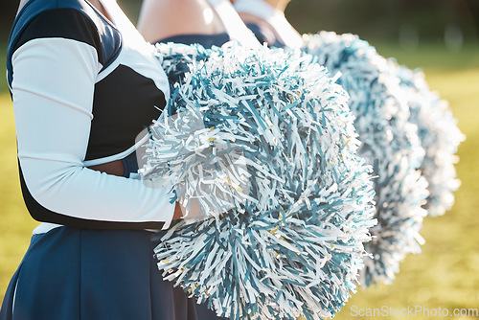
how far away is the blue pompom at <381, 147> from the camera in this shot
4 feet

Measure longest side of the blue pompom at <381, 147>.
1 foot

